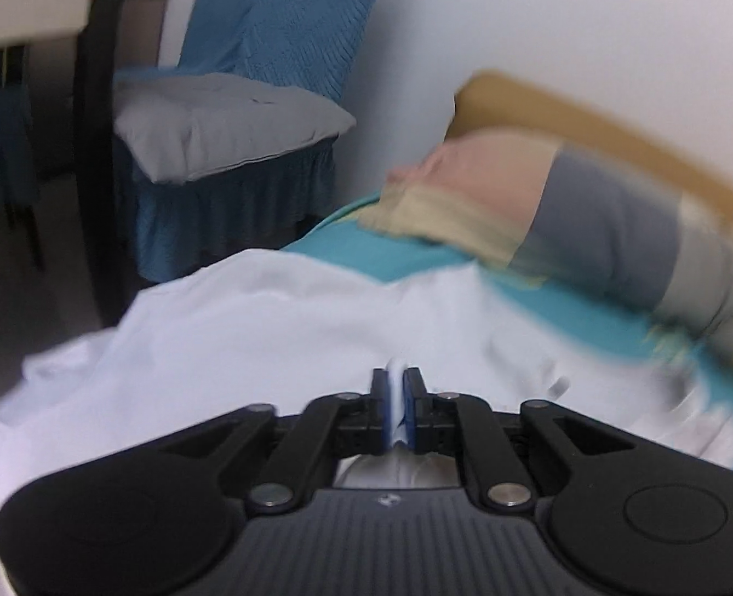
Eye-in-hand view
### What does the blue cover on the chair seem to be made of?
Stretchy fabric

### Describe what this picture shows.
A black gripper is held over rumpled white cloth on a bed, with a multicoloured pillow and a blue-covered chair in the background.

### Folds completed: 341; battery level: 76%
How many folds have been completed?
341 folds

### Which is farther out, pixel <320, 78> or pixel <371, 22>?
pixel <371, 22>

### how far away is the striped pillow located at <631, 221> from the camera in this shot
35.1 cm

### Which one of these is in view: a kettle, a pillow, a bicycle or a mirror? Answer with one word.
Pillow

